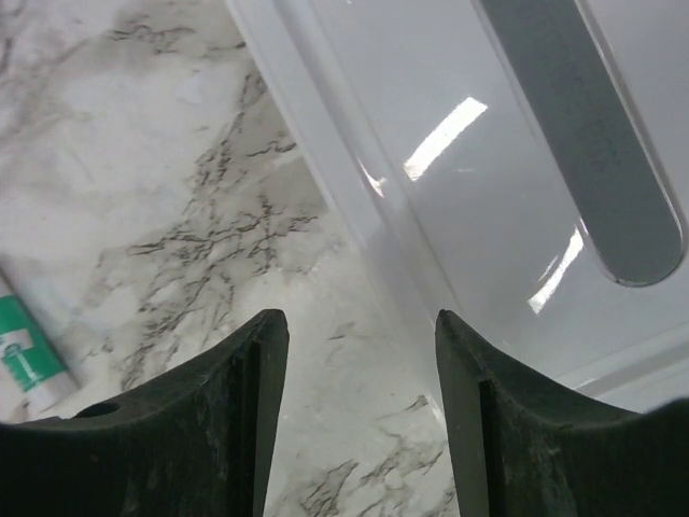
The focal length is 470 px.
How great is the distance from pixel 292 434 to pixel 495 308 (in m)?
0.119

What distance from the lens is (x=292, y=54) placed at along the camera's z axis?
0.696ft

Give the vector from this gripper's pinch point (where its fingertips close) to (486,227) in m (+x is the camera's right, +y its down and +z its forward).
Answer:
(0.058, -0.033, 0.056)

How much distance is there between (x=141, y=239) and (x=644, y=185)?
234 millimetres

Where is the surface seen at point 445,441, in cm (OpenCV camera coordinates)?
(4.9, 8.8, 22.2)

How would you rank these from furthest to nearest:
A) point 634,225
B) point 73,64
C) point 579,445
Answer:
1. point 73,64
2. point 634,225
3. point 579,445

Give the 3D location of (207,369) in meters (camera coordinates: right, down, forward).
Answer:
(-0.028, 0.023, 0.097)

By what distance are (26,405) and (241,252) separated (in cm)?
15.3

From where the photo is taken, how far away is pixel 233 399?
9.5 centimetres

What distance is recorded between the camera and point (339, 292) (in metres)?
0.223

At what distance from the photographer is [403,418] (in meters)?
0.224

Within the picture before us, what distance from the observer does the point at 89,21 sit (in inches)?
9.06

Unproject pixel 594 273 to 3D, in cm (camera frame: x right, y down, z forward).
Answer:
(11.0, 0.6, 19.7)

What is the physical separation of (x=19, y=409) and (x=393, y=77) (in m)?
0.264

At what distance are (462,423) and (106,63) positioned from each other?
0.761 feet

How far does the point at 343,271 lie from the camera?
22.1 cm

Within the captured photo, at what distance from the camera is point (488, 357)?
3.89 inches

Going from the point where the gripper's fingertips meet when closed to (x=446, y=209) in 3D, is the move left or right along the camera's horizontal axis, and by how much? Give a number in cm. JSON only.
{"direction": "right", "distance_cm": 4.1}

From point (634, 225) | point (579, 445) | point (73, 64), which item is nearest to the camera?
point (579, 445)

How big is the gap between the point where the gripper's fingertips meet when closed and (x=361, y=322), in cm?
7.4

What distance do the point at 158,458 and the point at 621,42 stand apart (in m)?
0.219

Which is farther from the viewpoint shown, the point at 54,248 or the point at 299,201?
the point at 54,248

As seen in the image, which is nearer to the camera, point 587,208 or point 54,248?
point 587,208

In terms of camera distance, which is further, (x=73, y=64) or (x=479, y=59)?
(x=73, y=64)

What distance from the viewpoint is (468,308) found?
8.26 inches

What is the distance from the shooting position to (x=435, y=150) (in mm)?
204

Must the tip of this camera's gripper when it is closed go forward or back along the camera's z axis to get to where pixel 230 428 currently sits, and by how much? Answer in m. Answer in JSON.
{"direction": "back", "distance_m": 0.055}
